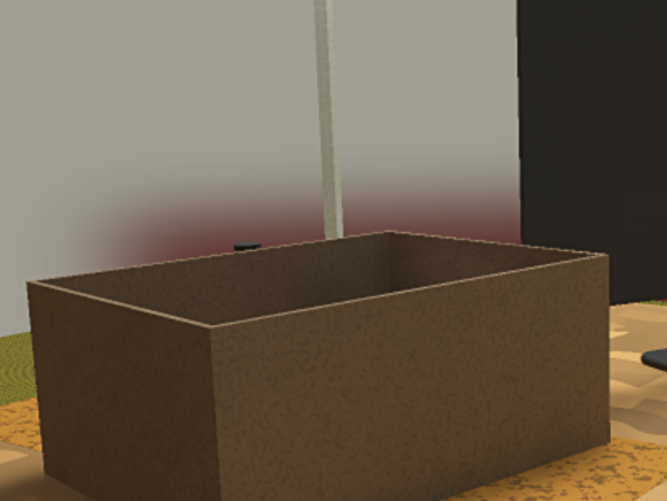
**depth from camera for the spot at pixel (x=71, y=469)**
97.2 cm

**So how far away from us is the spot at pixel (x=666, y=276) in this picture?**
120.6 cm

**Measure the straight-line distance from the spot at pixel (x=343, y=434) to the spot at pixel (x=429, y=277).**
37.5 cm

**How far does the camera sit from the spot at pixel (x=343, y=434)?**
83.4 cm

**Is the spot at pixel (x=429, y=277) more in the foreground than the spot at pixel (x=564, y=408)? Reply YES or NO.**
NO

